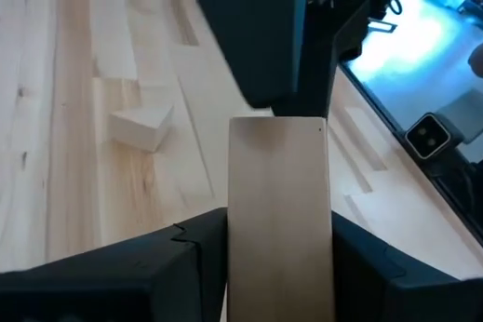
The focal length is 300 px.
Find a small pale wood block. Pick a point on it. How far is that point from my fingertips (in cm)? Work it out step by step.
Where the fingertips would meet: at (271, 223), depth ≈ 11.0 cm
Small pale wood block: at (280, 270), depth ≈ 8.5 cm
Forward = object depth − fingertip depth = 8.5 − 11.0 = -2.5 cm
Right of the fingertips ≈ 0.0 cm
Down from the fingertips ≈ 0.9 cm
Distance = √(forward² + right² + down²) = √((-2.5)² + 0.0² + 0.9²) = 2.7 cm
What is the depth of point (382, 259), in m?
0.067
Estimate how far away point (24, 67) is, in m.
0.287
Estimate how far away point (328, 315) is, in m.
0.082
